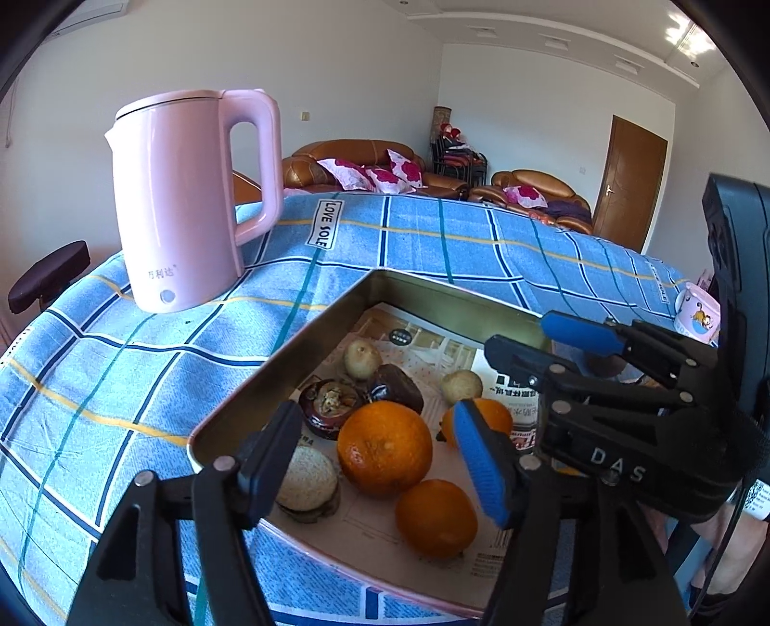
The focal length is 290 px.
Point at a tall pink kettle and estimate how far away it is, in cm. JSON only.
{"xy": [169, 142], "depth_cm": 16.8}
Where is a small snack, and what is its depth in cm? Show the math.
Position in the image: (389, 383)
Edges: (369, 379), (420, 393)
Size in pixels = sqrt((420 - 369)^2 + (393 - 379)^2) = 53 px
Real size ≈ 3.0 cm
Depth = focal length * real size / size in pixels = 290 * 3.0 / 53 = 16.4 cm
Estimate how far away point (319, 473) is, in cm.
11.4
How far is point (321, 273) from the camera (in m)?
0.307
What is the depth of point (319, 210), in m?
0.372
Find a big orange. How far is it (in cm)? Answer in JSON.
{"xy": [383, 442], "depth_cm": 12.1}
